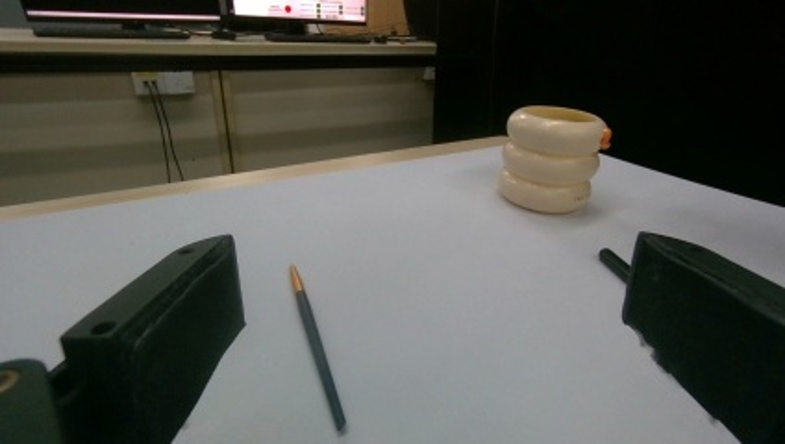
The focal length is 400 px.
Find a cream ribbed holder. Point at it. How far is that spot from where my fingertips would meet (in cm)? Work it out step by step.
Where the fingertips would meet: at (427, 249), depth: about 11.4 cm
Cream ribbed holder: at (558, 134), depth: about 39.3 cm
Forward = object depth - fingertip depth = 39.3 - 11.4 = 27.9 cm
Right of the fingertips: about 15.3 cm
Down from the fingertips: about -9.4 cm
Straight-line distance = sqrt(forward^2 + right^2 + down^2) = sqrt(27.9^2 + 15.3^2 + (-9.4)^2) = 33.2 cm
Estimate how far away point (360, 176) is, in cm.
50.7
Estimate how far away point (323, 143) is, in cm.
172.3
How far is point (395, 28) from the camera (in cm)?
225.8
